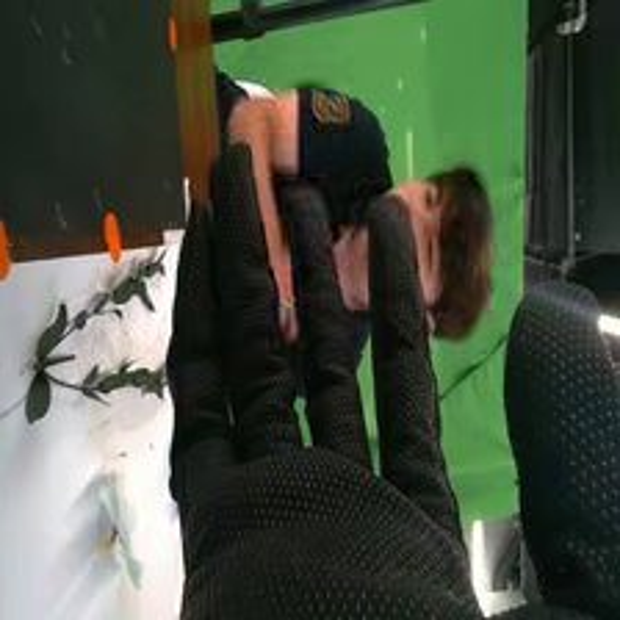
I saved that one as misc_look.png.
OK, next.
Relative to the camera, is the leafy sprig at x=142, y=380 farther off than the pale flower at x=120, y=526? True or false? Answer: true
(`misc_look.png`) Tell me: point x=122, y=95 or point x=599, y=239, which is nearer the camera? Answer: It's point x=122, y=95.
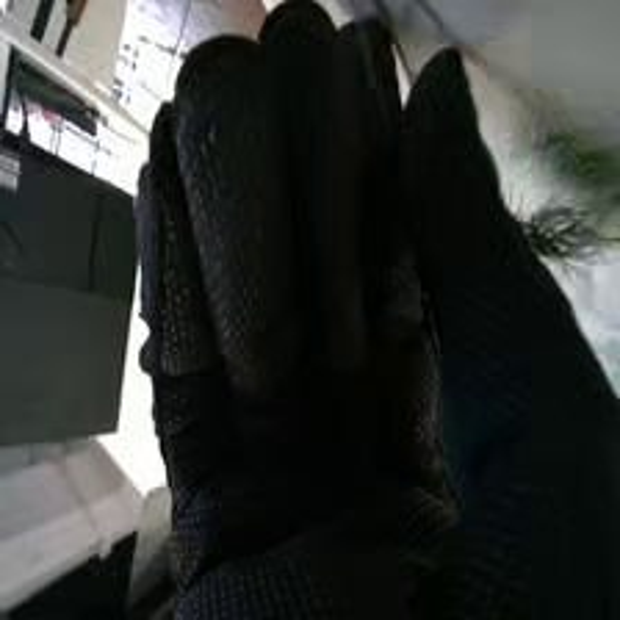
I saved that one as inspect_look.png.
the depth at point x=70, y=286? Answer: Somewhere near 26.6 inches.
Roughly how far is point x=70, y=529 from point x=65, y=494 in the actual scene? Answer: 12.6 inches or so.
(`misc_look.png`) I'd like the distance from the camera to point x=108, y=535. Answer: The camera is 8.1 inches from point x=108, y=535.
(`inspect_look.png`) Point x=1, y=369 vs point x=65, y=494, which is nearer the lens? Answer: Going with point x=1, y=369.
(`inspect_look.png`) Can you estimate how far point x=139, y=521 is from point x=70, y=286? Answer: They're about 107.7 inches apart.
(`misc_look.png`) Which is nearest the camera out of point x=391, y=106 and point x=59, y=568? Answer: It's point x=59, y=568.
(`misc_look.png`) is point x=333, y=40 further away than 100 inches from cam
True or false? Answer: false
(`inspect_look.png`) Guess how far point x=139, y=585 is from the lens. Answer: I'd say 114.3 inches.
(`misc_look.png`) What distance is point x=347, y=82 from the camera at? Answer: Roughly 51.8 inches from the viewpoint.
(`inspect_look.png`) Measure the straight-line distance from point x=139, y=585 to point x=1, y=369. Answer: Around 113.3 inches, point to point.
